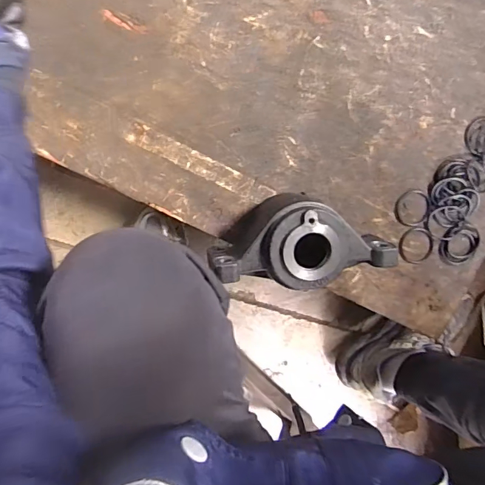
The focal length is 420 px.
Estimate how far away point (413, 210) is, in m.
0.60
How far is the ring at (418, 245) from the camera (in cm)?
61.0
